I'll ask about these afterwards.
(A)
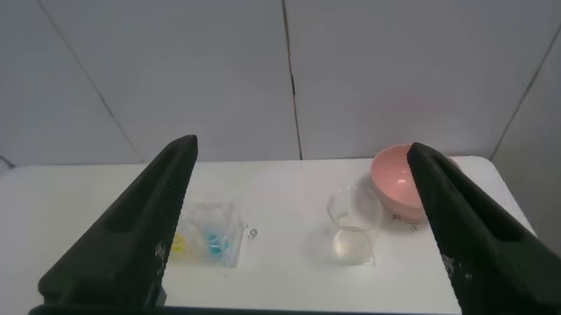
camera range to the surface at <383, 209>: 52.7 cm.
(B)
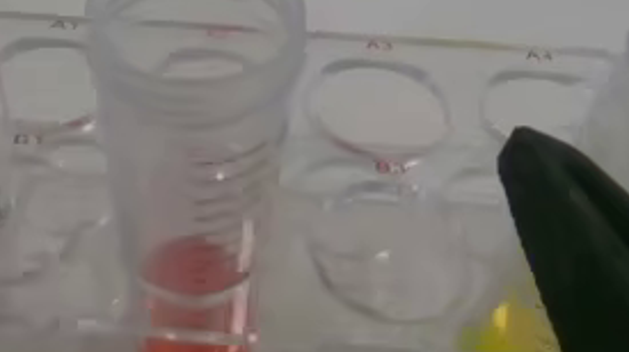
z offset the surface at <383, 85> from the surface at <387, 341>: 7.4 cm.
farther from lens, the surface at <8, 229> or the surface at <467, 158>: The surface at <467, 158>.
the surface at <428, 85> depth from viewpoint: 27.7 cm.
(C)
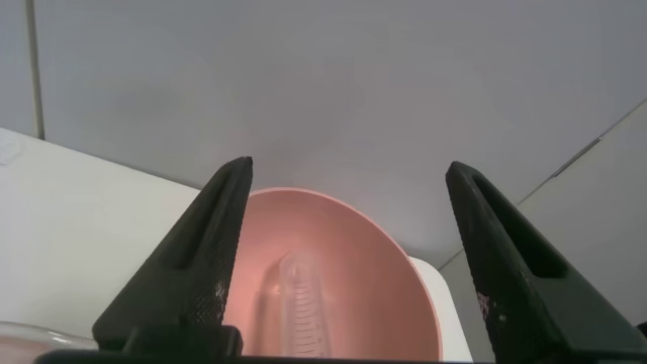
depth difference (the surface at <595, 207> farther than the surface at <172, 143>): 6.7 cm.
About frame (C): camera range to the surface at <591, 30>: 20.9 cm.
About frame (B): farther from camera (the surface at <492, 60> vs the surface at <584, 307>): The surface at <492, 60>.
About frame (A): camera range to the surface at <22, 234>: 59.9 cm.
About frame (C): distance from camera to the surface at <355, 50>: 21.3 cm.
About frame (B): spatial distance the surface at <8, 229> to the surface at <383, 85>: 14.0 cm.
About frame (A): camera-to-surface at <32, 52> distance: 52.5 cm.
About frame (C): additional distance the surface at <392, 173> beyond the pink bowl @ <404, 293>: 6.4 cm.
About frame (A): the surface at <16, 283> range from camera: 51.8 cm.
